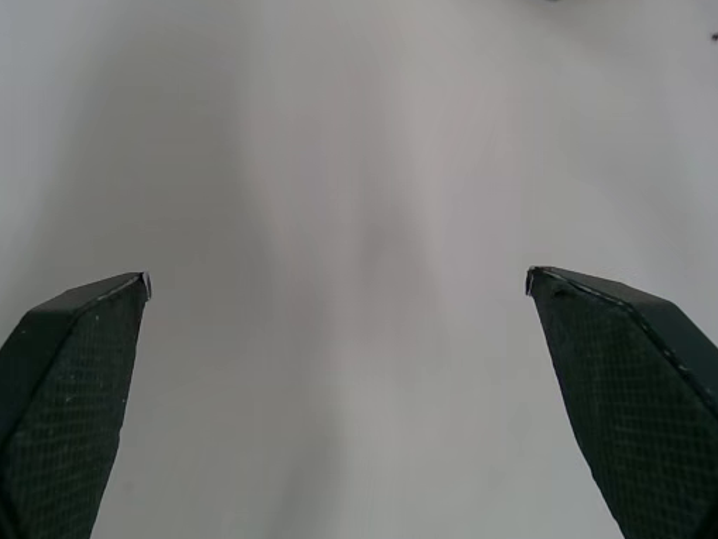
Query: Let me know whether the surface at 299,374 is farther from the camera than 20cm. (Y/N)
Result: N
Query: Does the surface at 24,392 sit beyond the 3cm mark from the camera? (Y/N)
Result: Y
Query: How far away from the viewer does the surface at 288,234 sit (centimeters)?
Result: ~15.5cm
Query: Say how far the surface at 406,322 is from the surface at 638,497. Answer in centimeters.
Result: ~7.9cm
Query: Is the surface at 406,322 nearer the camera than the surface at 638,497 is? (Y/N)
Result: N
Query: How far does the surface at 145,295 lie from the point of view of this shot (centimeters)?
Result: ~9.7cm
